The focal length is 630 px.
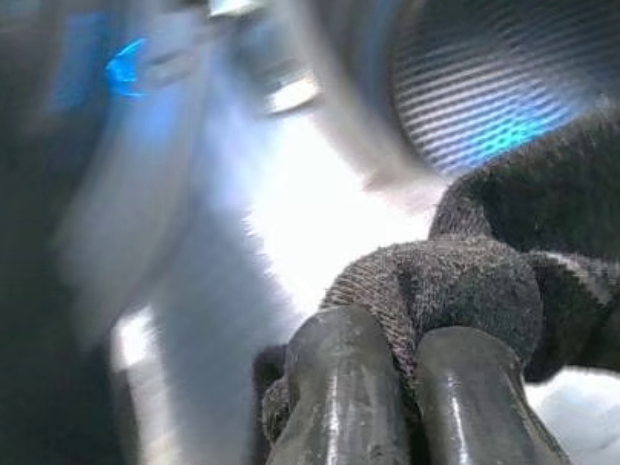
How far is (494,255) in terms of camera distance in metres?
0.101

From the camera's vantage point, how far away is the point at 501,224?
0.397 ft

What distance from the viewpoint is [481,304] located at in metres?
0.097

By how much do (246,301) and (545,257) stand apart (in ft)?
0.594

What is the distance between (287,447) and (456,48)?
57.6 centimetres

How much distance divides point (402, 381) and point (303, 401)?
17mm

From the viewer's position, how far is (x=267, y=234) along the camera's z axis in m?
0.277

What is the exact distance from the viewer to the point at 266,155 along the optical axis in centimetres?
29.1

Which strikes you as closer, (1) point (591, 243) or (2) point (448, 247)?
(2) point (448, 247)

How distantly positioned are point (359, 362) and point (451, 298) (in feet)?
0.091

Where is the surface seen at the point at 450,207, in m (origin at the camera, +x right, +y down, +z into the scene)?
(0.027, -0.005, 0.118)

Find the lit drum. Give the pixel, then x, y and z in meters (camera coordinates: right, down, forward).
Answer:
(522, 65), at (0.216, -0.169, 0.637)

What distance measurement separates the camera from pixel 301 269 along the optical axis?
0.897 ft

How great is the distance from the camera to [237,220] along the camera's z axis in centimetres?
27.8

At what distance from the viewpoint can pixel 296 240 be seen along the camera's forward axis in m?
0.277

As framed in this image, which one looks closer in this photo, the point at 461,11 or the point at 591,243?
the point at 591,243

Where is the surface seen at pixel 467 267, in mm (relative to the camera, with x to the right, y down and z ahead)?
(25, 6, 98)

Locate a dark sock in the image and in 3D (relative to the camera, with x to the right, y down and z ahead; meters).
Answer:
[537,278], at (0.040, 0.008, 0.107)

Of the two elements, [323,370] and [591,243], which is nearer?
[323,370]
